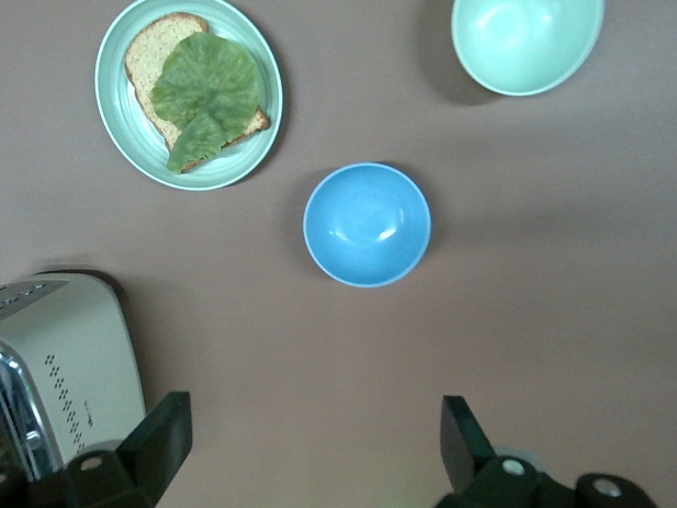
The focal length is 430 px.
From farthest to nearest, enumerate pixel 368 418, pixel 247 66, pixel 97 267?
pixel 368 418 → pixel 97 267 → pixel 247 66

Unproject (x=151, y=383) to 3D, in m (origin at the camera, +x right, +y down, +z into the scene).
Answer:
(-0.257, 0.179, 0.585)

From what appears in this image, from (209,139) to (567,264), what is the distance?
0.438m

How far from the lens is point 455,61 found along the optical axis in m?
0.451

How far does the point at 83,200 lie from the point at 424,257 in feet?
1.367

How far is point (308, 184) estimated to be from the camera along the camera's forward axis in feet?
1.634

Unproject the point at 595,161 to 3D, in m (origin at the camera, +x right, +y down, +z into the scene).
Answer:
(0.289, -0.104, 0.473)

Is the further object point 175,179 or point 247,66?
point 175,179

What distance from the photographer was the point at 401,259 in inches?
18.89

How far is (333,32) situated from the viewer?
448 mm

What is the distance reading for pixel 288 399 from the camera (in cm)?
58.3

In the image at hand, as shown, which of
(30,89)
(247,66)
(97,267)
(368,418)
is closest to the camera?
(247,66)

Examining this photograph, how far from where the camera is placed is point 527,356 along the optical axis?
54.6 cm

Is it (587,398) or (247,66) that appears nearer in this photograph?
(247,66)

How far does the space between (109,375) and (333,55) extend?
1.453 ft

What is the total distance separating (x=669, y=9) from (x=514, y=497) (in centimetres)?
54.0

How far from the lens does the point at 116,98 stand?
1.523 ft

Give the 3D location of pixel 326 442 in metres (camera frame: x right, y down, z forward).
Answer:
(-0.017, 0.269, 0.601)

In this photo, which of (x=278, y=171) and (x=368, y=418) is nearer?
(x=278, y=171)

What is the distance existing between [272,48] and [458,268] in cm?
32.7

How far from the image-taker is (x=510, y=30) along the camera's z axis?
429 millimetres

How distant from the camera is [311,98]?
0.469 metres

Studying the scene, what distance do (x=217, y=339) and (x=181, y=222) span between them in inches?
6.32
